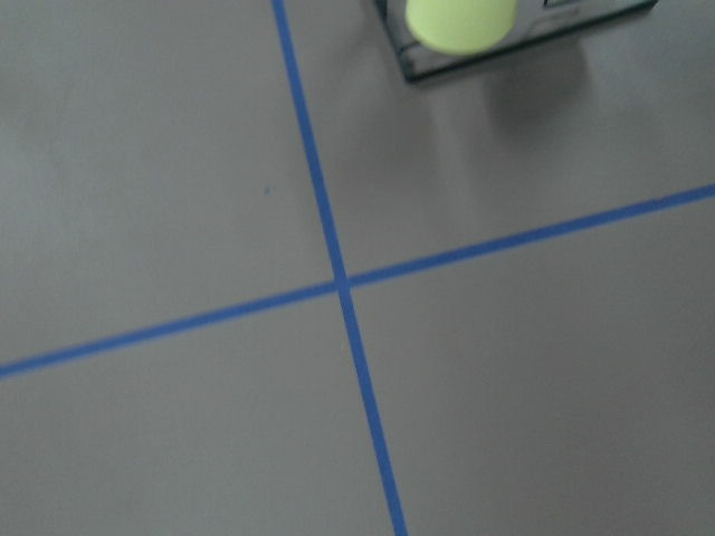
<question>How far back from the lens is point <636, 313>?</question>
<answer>about 410 mm</answer>
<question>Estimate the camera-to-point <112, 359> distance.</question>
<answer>about 421 mm</answer>
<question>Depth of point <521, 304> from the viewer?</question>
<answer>about 414 mm</answer>
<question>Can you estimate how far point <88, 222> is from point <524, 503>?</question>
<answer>about 417 mm</answer>
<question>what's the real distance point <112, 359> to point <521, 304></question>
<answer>about 333 mm</answer>
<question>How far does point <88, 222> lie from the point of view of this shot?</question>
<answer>about 432 mm</answer>
